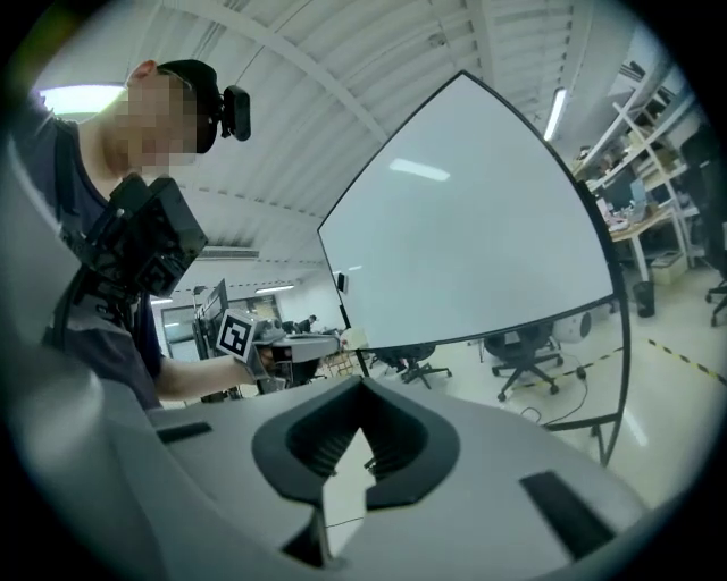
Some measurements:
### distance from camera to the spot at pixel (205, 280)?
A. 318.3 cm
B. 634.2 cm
A

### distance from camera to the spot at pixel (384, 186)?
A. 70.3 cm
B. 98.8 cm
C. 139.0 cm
A

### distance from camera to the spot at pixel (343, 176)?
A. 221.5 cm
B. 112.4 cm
A

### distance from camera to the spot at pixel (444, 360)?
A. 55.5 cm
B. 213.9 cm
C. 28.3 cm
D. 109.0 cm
B

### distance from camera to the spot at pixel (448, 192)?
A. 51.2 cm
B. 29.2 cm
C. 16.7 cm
A

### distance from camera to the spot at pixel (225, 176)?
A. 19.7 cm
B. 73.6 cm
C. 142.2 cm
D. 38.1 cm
C

